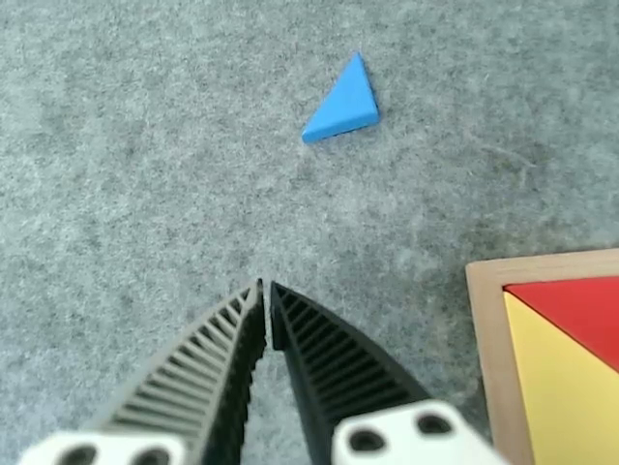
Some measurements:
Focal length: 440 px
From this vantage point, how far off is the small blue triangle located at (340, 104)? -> 18.5 cm.
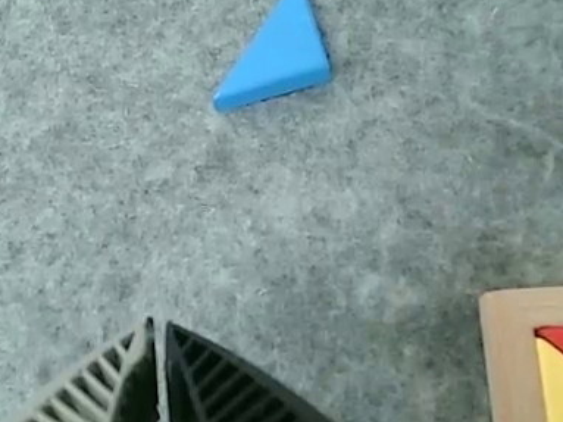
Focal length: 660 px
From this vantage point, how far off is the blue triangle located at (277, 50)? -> 18.7 cm.
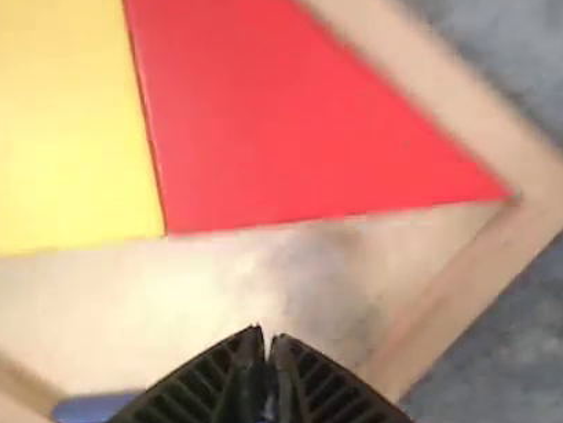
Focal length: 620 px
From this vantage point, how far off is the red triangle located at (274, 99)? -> 12.1 cm.
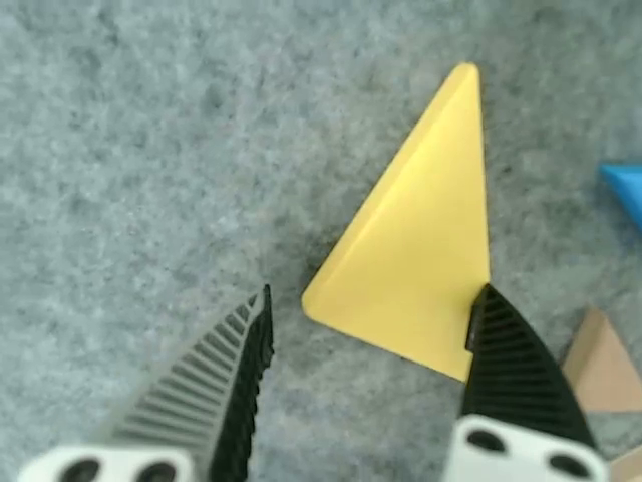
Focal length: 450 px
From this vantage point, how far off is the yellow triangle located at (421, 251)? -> 10.6 cm.
